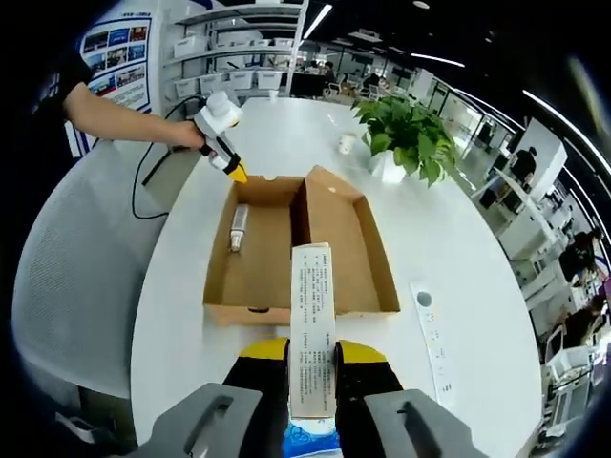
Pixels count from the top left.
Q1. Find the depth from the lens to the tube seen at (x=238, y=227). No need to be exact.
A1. approx. 387 mm

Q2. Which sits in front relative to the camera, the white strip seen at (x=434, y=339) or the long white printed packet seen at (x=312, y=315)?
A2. the long white printed packet

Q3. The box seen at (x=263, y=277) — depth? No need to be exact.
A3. approx. 363 mm

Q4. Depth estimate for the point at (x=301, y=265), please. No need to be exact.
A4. approx. 134 mm

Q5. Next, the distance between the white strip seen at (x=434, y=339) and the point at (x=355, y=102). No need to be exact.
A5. approx. 709 mm

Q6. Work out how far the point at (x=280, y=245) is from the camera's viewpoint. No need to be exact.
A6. approx. 413 mm

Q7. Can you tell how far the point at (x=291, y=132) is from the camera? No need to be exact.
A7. approx. 796 mm

